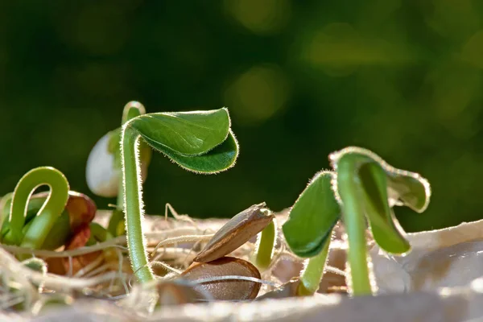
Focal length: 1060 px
open gripper how much for the green stem at column 134, row 204?
Best guess: 0.3 centimetres.
Set the gripper width for the pumpkin seed at column 224, row 284: how wide is it?
I'd estimate 0.7 centimetres.
Judging from the image, how far is the pumpkin seed at column 224, row 284 from the green stem at column 134, row 204?
It comes to 2.3 centimetres.
What's your best estimate of how long the brown seed at column 236, row 233 is?
1.6 centimetres end to end.
